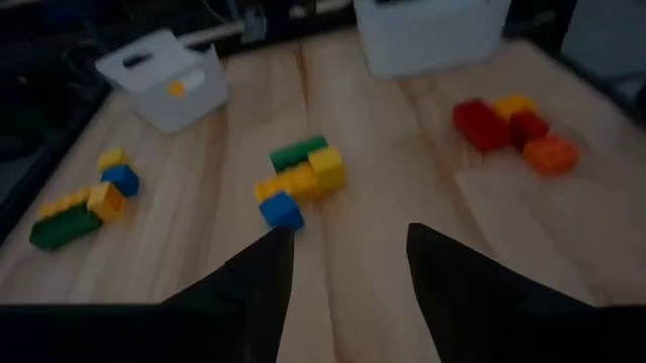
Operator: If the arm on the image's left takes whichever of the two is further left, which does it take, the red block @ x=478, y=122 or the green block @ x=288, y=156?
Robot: the green block
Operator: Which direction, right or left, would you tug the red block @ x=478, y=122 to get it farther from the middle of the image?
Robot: right
